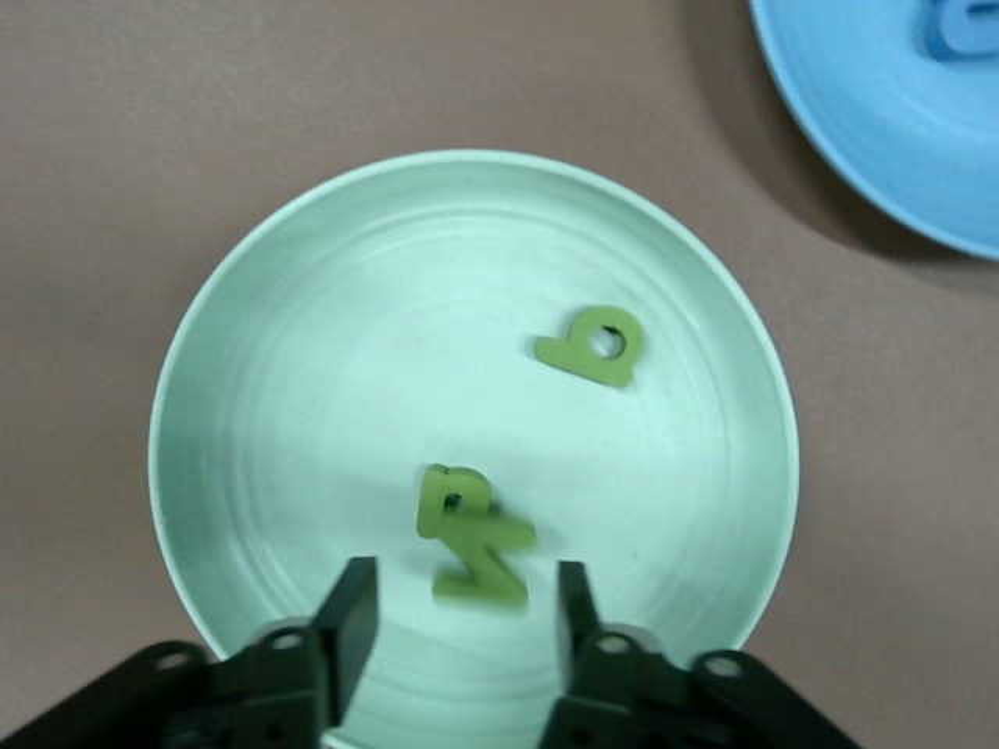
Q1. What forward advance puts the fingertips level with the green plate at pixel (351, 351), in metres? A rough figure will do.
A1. 0.04 metres.

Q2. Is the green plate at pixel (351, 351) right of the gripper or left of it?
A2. Left.

